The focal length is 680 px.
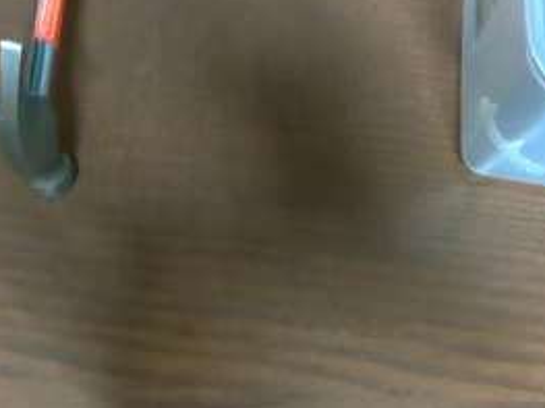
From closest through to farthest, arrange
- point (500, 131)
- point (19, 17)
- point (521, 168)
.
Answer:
point (500, 131) → point (521, 168) → point (19, 17)

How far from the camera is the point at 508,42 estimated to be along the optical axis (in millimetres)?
201

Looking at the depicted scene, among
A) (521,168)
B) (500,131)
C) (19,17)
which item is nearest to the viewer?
(500,131)

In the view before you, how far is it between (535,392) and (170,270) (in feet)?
0.469

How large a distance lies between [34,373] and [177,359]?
0.155 ft

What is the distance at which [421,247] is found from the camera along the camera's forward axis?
0.255 m

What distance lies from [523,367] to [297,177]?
11.2 centimetres

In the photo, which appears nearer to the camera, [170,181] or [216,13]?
[170,181]

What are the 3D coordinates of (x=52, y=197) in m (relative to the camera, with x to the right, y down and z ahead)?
(-0.078, -0.002, 0.252)

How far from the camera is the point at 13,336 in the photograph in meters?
0.238

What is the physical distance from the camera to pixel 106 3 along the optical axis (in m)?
0.276

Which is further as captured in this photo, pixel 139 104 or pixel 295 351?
pixel 139 104

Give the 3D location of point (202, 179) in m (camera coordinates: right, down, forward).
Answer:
(-0.026, -0.009, 0.258)

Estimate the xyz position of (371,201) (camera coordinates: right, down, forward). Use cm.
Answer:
(3.9, -0.1, 25.9)

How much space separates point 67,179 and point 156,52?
0.061 metres

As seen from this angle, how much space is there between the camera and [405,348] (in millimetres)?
243

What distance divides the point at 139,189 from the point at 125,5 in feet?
0.252

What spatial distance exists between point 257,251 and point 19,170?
86 mm

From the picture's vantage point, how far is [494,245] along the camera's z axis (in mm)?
257

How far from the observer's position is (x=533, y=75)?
17.4 centimetres

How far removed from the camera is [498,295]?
25.1 cm

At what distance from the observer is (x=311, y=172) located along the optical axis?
10.28 inches

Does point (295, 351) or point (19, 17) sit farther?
point (19, 17)
